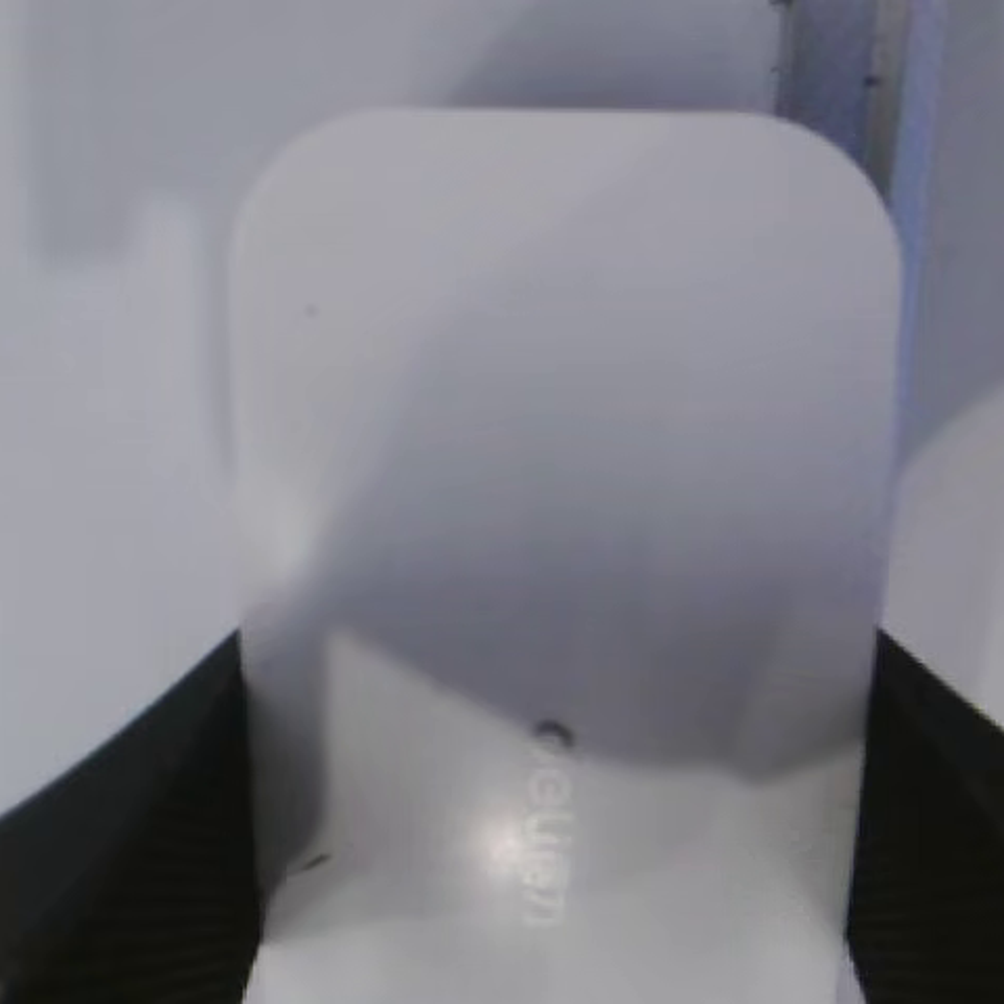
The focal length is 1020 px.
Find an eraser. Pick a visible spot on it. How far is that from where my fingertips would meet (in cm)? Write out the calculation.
Where the fingertips would meet: pixel (549, 678), depth ≈ 12.1 cm
Eraser: pixel (555, 419), depth ≈ 9.2 cm
Ahead = object depth − fingertip depth = 9.2 − 12.1 = -2.9 cm
Right of the fingertips ≈ 0.1 cm
Down from the fingertips ≈ -2.9 cm
Total distance = √(ahead² + right² + down²) = √((-2.9)² + 0.1² + (-2.9)²) = 4.1 cm
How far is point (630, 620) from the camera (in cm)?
9.6
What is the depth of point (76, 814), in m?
0.079
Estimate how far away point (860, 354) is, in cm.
9.1
